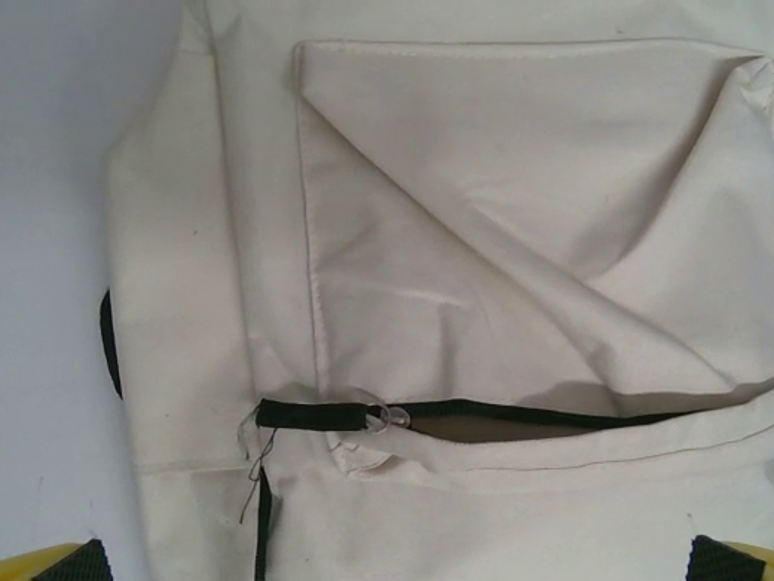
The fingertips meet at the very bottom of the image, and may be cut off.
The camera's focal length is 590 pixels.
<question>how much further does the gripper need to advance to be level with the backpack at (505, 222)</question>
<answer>6.6 in</answer>
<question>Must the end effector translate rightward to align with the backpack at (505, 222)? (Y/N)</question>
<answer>Y</answer>
